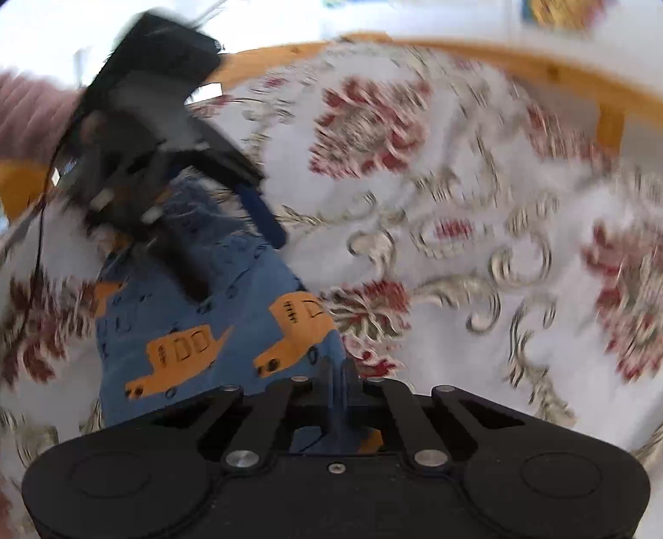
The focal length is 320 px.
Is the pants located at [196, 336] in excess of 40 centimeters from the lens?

no

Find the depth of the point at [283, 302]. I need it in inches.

I'd estimate 8.4 inches.

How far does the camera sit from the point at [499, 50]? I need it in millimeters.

The camera is 405 millimeters from the point at [499, 50].

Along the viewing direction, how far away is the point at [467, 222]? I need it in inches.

11.4 inches or so.

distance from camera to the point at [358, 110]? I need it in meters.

0.379 meters.

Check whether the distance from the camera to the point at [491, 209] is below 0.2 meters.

no

